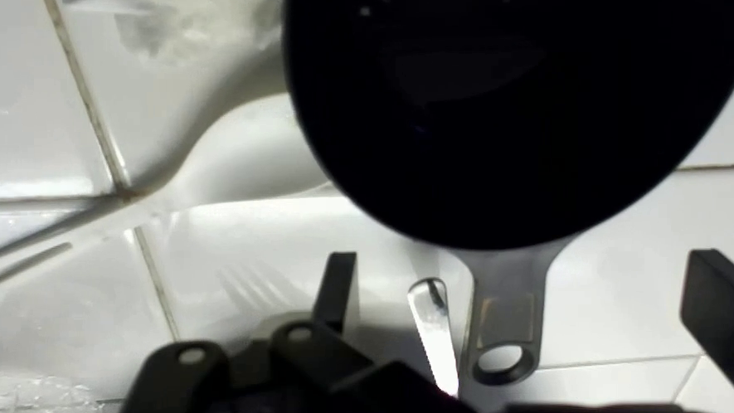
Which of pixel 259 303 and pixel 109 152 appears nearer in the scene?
pixel 109 152

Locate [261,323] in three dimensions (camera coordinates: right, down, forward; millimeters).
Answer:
(-39, 44, 232)

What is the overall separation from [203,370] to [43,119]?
0.323ft

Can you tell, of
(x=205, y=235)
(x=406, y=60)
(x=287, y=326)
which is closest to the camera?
(x=287, y=326)

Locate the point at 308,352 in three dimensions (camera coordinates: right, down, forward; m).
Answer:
(-0.010, 0.026, 0.110)

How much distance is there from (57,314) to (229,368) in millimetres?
140

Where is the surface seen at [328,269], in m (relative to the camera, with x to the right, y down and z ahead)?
(-0.009, 0.015, 0.142)

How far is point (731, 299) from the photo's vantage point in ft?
0.431

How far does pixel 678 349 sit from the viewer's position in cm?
26.0

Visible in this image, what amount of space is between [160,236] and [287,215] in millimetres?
41

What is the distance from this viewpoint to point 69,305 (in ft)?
0.718

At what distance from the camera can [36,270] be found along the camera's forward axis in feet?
0.674

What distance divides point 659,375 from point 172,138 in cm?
23.7

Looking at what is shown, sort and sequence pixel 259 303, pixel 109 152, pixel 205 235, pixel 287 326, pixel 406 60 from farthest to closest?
pixel 259 303, pixel 205 235, pixel 109 152, pixel 406 60, pixel 287 326

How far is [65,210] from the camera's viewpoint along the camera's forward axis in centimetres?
18.9

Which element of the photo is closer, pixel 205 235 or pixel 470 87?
pixel 470 87

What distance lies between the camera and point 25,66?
6.13 inches

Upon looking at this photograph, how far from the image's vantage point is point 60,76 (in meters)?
0.158

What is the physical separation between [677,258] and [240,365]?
0.569 feet

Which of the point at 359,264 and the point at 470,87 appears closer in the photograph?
the point at 470,87

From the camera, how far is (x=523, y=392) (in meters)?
0.278

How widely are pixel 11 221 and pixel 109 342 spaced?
0.213ft

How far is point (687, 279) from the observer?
153 mm
